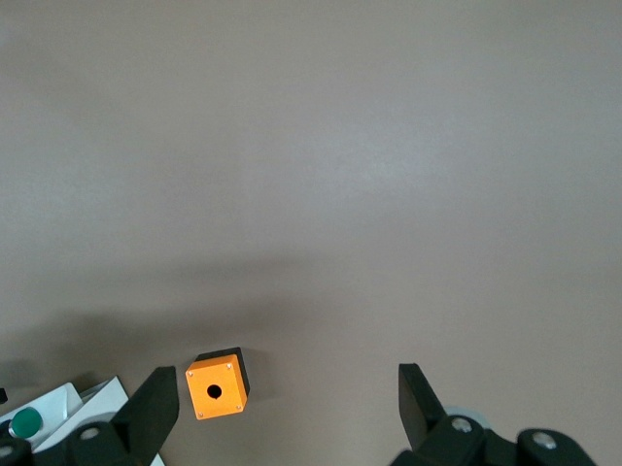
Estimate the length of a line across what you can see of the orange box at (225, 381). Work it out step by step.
True span ≈ 8.6 cm
Edge pixels: (189, 389), (246, 378)
Span in the image = √((246 - 189)² + (389 - 378)²) = 58 px
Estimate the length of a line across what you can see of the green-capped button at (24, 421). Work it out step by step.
True span ≈ 3.4 cm
Edge pixels: (19, 411), (31, 435)
Span in the image = √((31 - 19)² + (435 - 411)²) = 27 px
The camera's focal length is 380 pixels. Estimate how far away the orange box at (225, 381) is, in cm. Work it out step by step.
Depth = focal length · true span / span in the image = 380 · 8.6 / 58 = 56.3 cm
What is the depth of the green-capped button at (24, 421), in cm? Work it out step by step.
Depth = focal length · true span / span in the image = 380 · 3.4 / 27 = 47.9 cm
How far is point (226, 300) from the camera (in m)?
0.60
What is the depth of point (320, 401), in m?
0.62
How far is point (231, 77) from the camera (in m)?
0.57
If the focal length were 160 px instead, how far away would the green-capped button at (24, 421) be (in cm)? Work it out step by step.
Depth = focal length · true span / span in the image = 160 · 3.4 / 27 = 20.1 cm
